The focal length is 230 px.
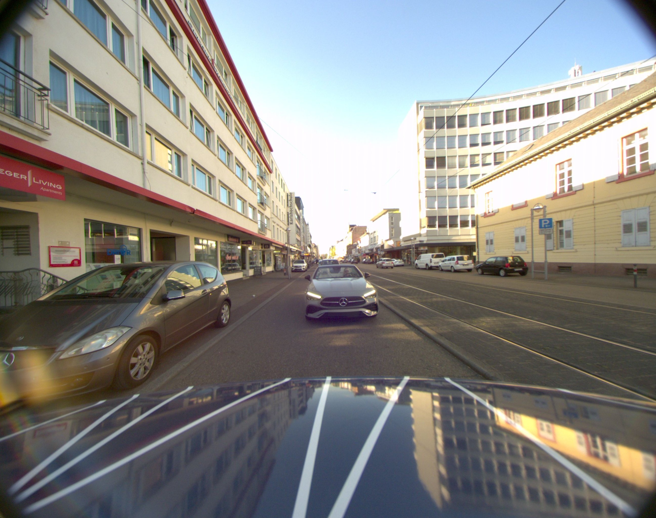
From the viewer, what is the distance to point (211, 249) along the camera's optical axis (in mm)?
14210

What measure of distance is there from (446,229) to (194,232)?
3642 cm

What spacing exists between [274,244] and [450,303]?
19.7 metres

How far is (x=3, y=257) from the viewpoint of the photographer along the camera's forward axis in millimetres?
5157

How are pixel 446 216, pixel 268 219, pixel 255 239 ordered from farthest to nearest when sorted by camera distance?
pixel 446 216 > pixel 268 219 > pixel 255 239

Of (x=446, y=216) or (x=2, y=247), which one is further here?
(x=446, y=216)

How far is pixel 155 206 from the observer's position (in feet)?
22.2

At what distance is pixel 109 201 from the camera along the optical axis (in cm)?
618

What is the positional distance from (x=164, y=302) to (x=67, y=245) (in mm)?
4886

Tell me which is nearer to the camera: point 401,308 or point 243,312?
point 401,308

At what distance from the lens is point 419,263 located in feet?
98.6

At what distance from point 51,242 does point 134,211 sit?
2189 mm

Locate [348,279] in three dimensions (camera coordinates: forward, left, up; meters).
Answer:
(7.76, -0.63, -0.59)

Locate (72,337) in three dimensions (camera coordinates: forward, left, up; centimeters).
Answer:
(256, 286, -85)

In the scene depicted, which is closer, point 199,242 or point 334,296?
point 334,296

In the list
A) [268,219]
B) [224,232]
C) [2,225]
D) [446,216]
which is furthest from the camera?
[446,216]

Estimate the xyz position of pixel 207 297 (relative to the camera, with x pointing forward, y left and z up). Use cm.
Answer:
(478, 254, -75)

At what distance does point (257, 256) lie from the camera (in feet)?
76.1

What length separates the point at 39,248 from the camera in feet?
17.3

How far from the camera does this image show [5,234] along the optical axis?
514cm

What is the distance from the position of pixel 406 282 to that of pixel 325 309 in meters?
9.87

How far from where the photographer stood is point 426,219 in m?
37.5

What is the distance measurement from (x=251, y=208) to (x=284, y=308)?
16651 millimetres
